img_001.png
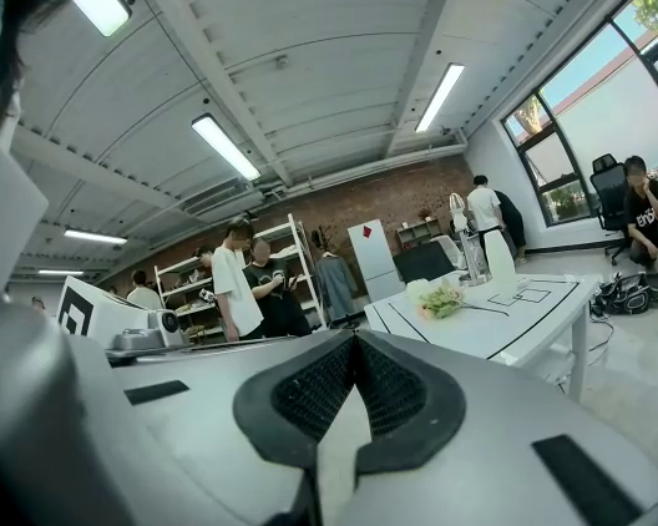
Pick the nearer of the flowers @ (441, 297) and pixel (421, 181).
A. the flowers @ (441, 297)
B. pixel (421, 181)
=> A.
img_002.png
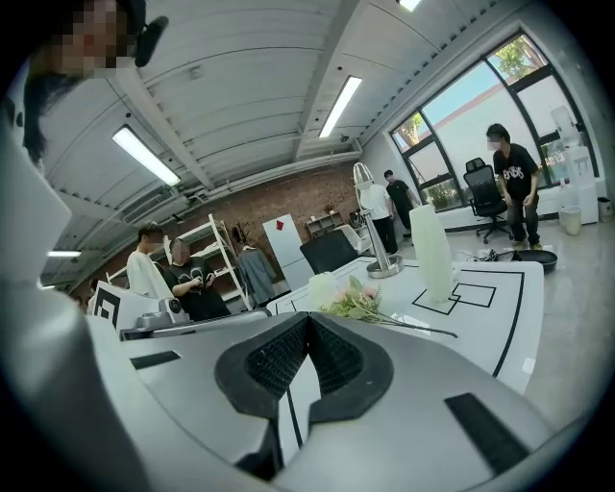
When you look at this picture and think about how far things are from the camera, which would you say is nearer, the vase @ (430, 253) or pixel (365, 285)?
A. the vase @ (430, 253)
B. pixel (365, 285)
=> A.
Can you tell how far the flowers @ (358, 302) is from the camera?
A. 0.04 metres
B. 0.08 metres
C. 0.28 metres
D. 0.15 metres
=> C.
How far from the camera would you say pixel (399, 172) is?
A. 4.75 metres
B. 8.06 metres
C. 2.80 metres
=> C.
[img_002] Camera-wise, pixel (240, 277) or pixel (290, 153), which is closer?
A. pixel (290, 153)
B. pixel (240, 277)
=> B.
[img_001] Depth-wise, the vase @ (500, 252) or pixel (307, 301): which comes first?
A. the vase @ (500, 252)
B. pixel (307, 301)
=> A.
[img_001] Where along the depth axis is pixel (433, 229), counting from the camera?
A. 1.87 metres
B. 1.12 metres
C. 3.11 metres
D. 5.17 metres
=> C.
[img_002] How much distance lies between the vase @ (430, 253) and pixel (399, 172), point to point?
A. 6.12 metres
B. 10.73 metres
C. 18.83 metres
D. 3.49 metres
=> D.
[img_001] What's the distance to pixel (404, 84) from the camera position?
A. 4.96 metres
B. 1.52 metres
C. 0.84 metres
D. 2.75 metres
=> B.
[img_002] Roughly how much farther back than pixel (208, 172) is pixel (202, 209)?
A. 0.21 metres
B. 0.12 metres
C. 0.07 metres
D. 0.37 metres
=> D.
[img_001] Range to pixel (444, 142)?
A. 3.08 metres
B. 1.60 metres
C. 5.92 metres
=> A.
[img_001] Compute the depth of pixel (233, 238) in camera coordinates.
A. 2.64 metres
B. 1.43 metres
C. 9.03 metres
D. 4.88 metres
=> B.
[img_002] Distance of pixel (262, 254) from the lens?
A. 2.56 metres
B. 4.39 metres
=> A.
